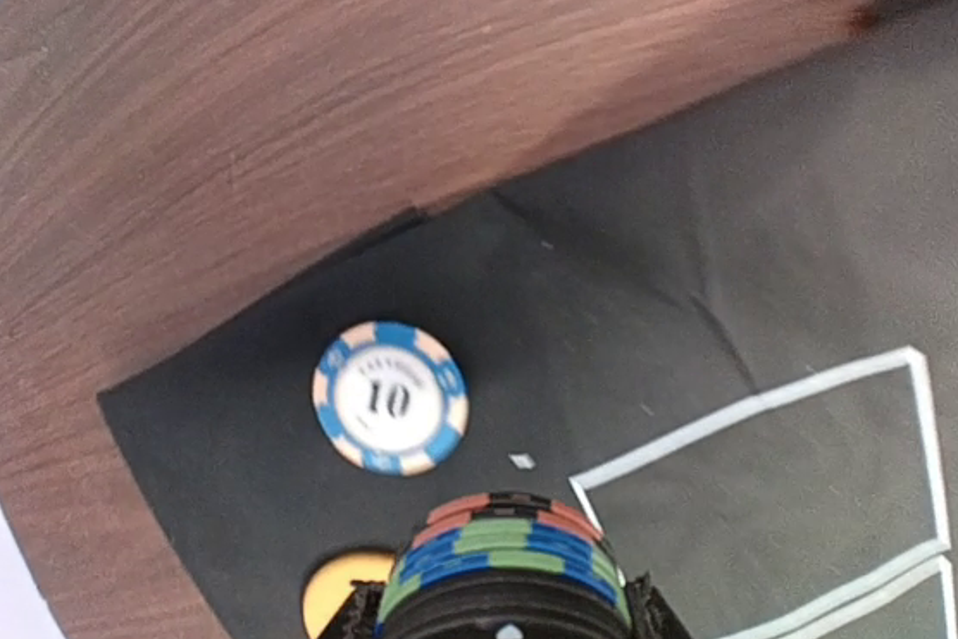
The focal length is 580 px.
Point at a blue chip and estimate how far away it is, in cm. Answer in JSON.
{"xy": [388, 390], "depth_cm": 14.7}
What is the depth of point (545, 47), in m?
0.14
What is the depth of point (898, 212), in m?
0.11
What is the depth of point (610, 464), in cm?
14.3
